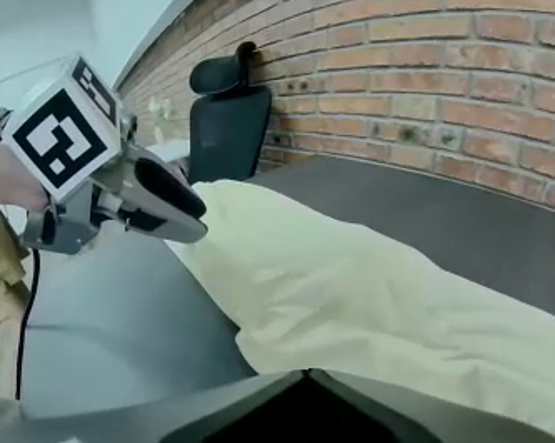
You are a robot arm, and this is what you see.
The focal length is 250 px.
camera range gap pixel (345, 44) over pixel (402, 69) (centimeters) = 8
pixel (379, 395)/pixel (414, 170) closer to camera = pixel (379, 395)
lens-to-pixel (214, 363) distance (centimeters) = 21
